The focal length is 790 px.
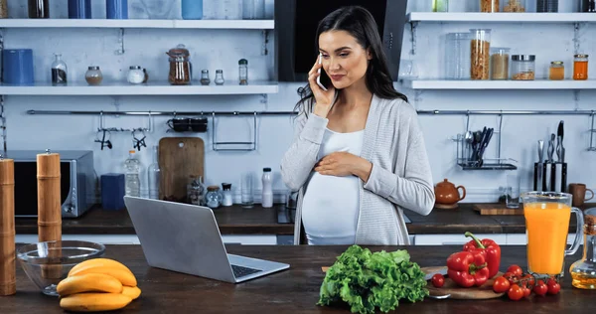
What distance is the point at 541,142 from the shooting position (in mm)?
4301

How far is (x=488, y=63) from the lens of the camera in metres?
4.16

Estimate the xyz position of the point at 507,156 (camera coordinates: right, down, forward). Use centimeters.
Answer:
(118, 0, 442)

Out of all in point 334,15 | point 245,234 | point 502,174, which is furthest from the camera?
point 502,174

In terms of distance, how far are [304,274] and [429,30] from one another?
8.20 ft

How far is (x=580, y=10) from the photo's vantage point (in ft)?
14.1

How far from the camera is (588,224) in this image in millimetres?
1989

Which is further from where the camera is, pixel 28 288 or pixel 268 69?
pixel 268 69

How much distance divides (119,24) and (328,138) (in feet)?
5.74

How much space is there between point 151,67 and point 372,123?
1.99 metres

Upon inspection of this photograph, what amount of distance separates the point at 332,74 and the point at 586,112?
2324 mm

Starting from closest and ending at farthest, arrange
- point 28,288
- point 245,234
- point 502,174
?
point 28,288 < point 245,234 < point 502,174

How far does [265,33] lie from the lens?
4273 mm

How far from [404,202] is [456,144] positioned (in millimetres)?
1949

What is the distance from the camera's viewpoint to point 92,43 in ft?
14.0

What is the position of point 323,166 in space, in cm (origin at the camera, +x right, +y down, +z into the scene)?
(8, 3, 261)

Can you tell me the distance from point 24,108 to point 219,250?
2.68 metres

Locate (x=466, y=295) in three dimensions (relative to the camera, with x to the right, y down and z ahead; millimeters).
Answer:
(410, 338, 1915)

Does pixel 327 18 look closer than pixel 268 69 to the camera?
Yes

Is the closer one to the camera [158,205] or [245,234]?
[158,205]

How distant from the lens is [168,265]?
2.19 meters

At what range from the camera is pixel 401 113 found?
8.69 ft

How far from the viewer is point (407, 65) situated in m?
4.22
